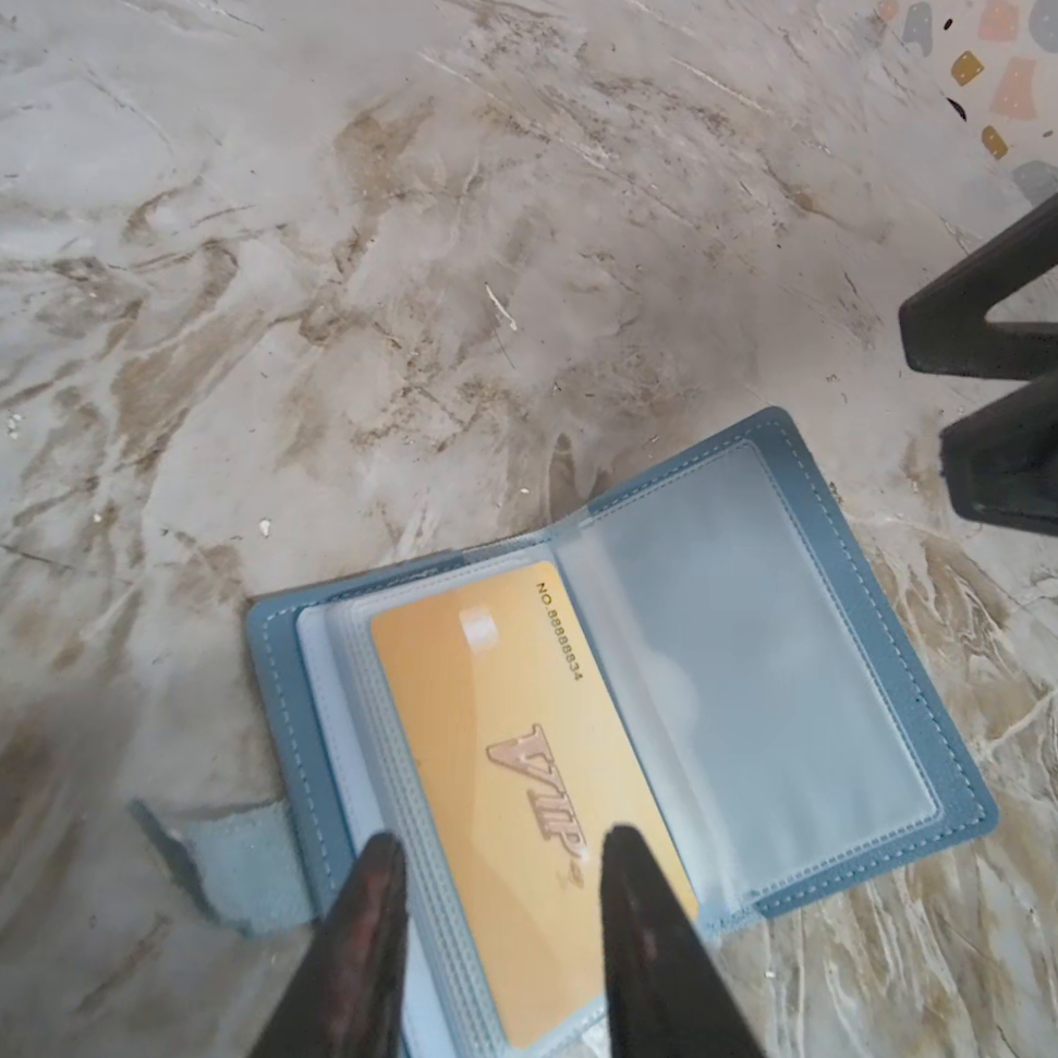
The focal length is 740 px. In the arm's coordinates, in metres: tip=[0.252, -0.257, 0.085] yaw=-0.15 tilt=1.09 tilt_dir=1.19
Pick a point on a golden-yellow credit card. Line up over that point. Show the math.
Golden-yellow credit card: at (520, 746)
Going straight down, the gripper lands at: (344, 923)
Gap right in the picture ≈ 0.034 m
Gap up in the picture ≈ 0.034 m
Picture right, in the arm's axes = (cos(yaw), sin(yaw)) = (cos(-0.15), sin(-0.15)) = (0.989, -0.149)
Picture up, in the arm's axes = (-sin(yaw), cos(yaw)) = (0.149, 0.989)
Move = gap right × picture right + gap up × picture up = 0.034 × (0.989, -0.149) + 0.034 × (0.149, 0.989) = (0.039, 0.029) m
Target = tip + move = (0.252, -0.257) + (0.039, 0.029) = (0.291, -0.228) m
Distance to move = √(0.039² + 0.029²) = 0.049 m
Already lined up (within 0.02 m)? 0.049 ≥ 0.02, so no
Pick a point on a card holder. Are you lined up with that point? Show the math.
Card holder: at (789, 729)
Going straight down, the gripper lands at: (344, 923)
Gap right in the picture ≈ 0.095 m
Gap up in the picture ≈ 0.038 m
Picture right, in the arm's axes = (cos(yaw), sin(yaw)) = (cos(-0.15), sin(-0.15)) = (0.989, -0.149)
Picture up, in the arm's axes = (-sin(yaw), cos(yaw)) = (0.149, 0.989)
Move = gap right × picture right + gap up × picture up = 0.095 × (0.989, -0.149) + 0.038 × (0.149, 0.989) = (0.100, 0.023) m
Target = tip + move = (0.252, -0.257) + (0.100, 0.023) = (0.352, -0.234) m
Distance to move = √(0.100² + 0.023²) = 0.103 m
Lined up (within 0.02 m)? 0.103 ≥ 0.02, so no
